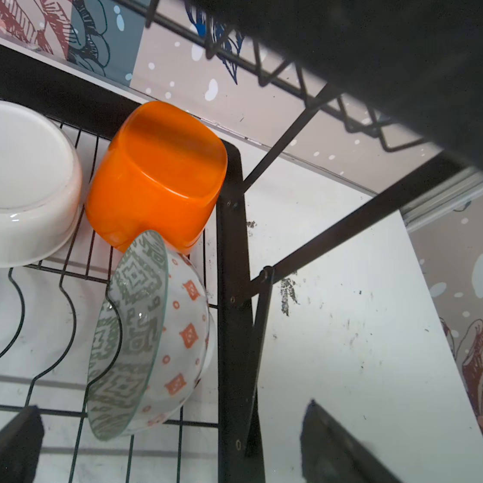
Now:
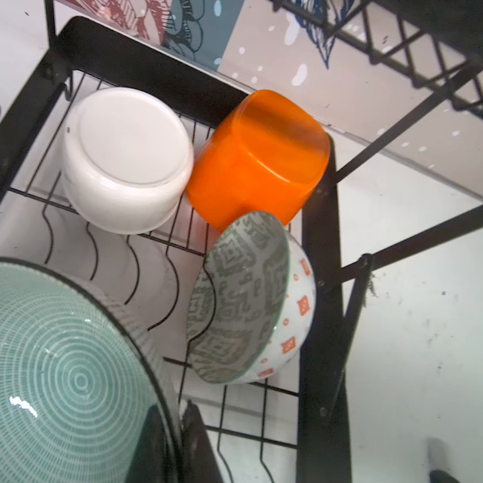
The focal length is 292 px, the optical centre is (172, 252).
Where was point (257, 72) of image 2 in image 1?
[170, 87]
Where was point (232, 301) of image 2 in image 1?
[141, 329]
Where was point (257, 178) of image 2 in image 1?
[150, 193]
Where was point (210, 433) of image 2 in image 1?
out of view
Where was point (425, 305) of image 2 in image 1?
[344, 307]
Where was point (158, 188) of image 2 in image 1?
[35, 212]
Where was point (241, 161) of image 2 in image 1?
[130, 177]
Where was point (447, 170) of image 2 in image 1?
[354, 176]
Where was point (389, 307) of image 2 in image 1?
[311, 313]
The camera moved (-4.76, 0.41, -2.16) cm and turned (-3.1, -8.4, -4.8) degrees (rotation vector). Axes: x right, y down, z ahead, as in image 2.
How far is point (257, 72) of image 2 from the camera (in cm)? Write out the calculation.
In image 1: (170, 87)
Lens distortion: small, but non-square pixels can throw off triangulation
Depth by eye ≈ 42.5 cm
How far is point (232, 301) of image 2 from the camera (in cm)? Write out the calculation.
In image 1: (141, 329)
Lens distortion: small
Corrected for the turn = (141, 329) rotated by (3.1, 8.4, 4.8) degrees = (178, 311)
Disparity in x = 178 − 232 = -54 px
Pixels from centre = 178 − 172 = 6 px
Depth = (focal length × move right − pixels from centre × move ahead) / disparity = (292 × (-4.76) − 6 × (-2.16)) / (-54) = (-1389.92 − (-12.96)) / (-54) = -1376.96 / (-54) = 25.5 cm
